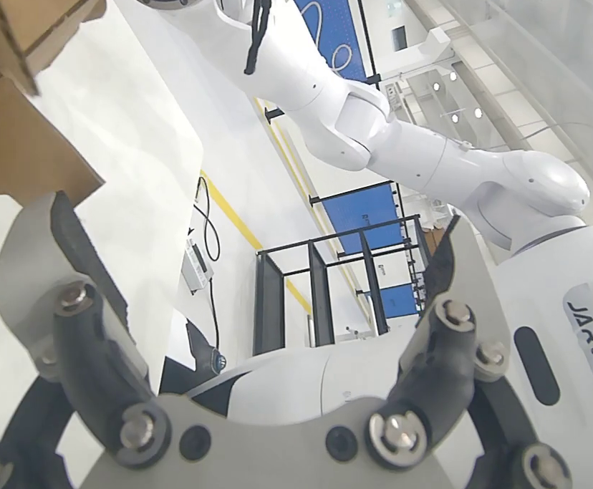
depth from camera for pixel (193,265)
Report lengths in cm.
149.3 cm

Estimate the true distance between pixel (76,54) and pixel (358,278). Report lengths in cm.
418.1 cm

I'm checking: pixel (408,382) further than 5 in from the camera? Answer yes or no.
No

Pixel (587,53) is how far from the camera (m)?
3.615 m

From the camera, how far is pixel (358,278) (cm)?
436.4 cm

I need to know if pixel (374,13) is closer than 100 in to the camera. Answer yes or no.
No

